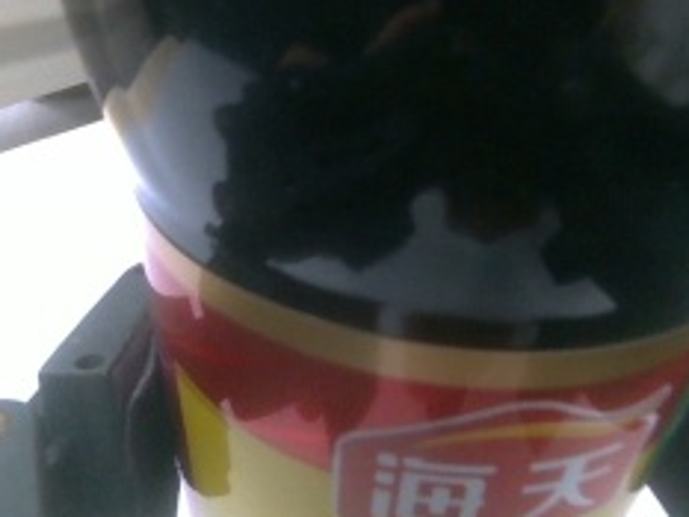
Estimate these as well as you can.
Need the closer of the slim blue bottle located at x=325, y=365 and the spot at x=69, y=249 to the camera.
The camera can't see the slim blue bottle from here.
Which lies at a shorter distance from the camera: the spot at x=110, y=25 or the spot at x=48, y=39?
The spot at x=110, y=25
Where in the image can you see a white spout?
I'd need a view that shows the white spout, and this one doesn't.
